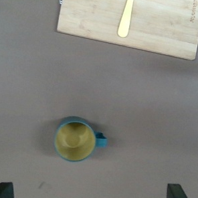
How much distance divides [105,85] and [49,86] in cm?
12.8

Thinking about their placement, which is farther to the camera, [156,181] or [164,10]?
[156,181]

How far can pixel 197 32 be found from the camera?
0.61m

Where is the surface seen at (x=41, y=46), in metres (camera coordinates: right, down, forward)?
(-0.127, -0.117, 0.581)

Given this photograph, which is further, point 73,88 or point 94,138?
point 73,88

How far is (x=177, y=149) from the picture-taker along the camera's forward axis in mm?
638

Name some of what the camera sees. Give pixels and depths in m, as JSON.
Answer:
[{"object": "bamboo cutting board", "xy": [158, 10], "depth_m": 0.594}]

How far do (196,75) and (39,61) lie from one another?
378 mm

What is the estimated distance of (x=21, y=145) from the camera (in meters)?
0.59

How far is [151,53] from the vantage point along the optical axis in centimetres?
61.5

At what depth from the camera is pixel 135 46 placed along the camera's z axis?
59.3cm

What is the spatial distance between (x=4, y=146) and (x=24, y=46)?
0.748 feet

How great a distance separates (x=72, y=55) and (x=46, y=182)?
0.984 feet

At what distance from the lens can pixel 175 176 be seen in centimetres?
64.1

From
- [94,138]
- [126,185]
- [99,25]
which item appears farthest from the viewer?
[126,185]

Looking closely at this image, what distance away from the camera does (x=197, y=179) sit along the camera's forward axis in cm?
64.9

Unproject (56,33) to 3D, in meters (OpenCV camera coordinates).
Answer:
(-0.095, -0.147, 0.584)

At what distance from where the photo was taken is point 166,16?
23.52 inches
